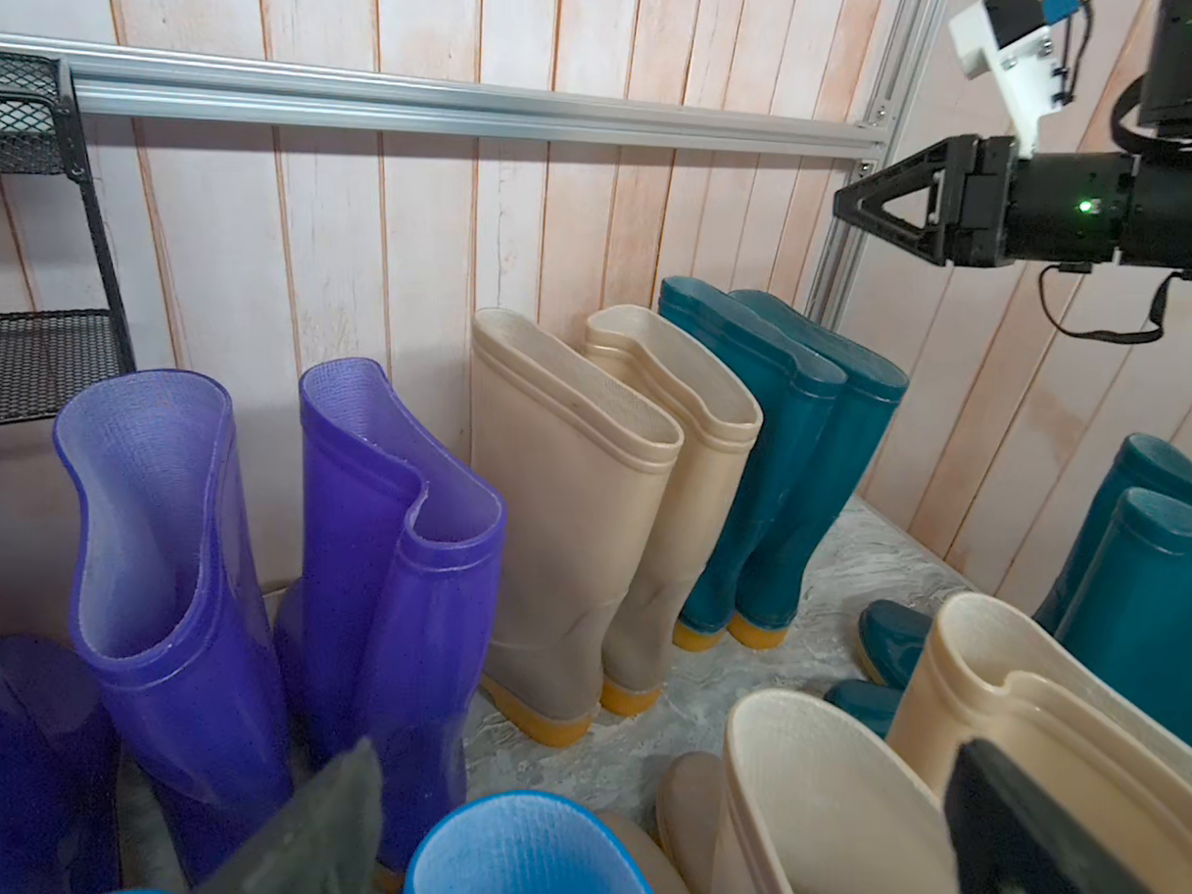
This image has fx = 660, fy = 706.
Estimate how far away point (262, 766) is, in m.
0.276
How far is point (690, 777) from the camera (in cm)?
42.4
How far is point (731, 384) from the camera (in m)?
0.412
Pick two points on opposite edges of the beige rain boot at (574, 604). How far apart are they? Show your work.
Physical size ≈ 26.4 cm
Edge pixels: (573, 741), (577, 354)
Size in the image = √((577 - 573)² + (741 - 354)²) = 387 px
